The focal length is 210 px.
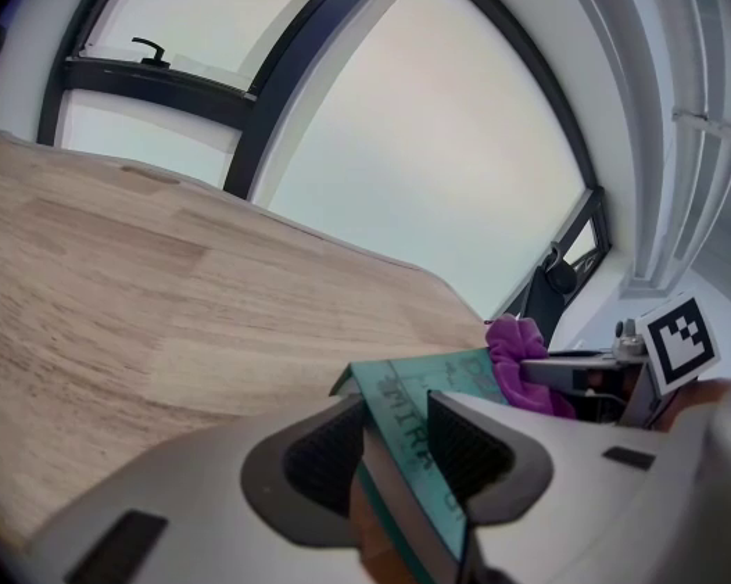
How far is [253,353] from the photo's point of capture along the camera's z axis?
128mm

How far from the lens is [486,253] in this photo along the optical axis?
98.8 centimetres

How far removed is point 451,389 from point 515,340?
11.3 centimetres

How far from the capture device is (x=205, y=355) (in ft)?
0.356

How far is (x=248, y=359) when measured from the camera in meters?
0.123

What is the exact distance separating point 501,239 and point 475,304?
1.479ft

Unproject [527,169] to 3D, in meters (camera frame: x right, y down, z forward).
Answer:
(0.753, -0.593, 0.736)

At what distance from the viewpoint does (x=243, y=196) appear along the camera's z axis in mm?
544

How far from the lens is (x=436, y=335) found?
0.885 ft

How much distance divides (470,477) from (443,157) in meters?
0.885

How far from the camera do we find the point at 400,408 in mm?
100

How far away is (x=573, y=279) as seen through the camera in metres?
0.674

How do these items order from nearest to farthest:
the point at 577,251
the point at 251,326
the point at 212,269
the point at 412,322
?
the point at 251,326 < the point at 212,269 < the point at 412,322 < the point at 577,251

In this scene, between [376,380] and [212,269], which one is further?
[212,269]

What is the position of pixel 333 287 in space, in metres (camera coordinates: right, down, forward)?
(-0.037, -0.005, 0.242)

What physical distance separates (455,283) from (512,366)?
97.2cm

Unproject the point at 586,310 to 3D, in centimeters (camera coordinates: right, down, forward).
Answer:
(177.1, 14.4, 115.5)

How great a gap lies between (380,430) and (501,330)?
0.590 feet

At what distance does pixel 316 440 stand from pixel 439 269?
1.011 metres

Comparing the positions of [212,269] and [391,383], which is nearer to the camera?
[391,383]

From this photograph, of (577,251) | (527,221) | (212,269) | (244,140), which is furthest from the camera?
(577,251)

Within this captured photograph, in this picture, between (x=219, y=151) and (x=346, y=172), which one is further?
(x=346, y=172)

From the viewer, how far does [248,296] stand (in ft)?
0.547
